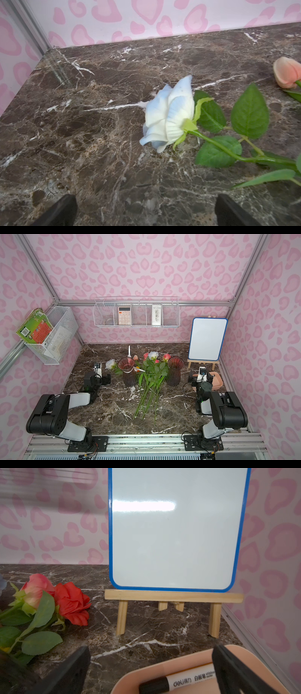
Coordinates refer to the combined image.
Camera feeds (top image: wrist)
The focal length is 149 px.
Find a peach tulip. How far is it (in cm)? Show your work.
Pixel: (289, 71)
Opposite edges: (280, 57), (295, 81)
Size in the image = √((295 - 280)² + (81 - 57)²) = 28 px
True size ≈ 4.0 cm
Depth = focal length · true size / size in the image = 149 · 4.0 / 28 = 21.3 cm
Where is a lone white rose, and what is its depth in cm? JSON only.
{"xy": [169, 114], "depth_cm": 15.8}
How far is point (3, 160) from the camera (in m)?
0.21
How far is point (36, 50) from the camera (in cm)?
37.4
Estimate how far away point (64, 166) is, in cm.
19.3
